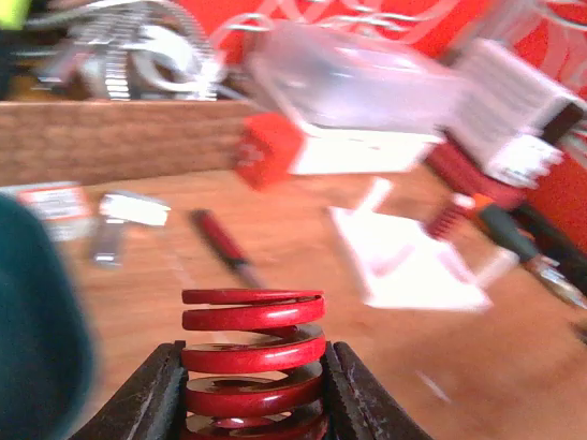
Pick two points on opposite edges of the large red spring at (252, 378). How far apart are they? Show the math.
Real size ~ 2.5 cm
Endpoints: (195, 378), (321, 378)
Size in pixels = 321 - 195 = 126 px
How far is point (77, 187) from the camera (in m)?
0.354
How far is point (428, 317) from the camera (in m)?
0.417
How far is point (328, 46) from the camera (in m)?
0.466
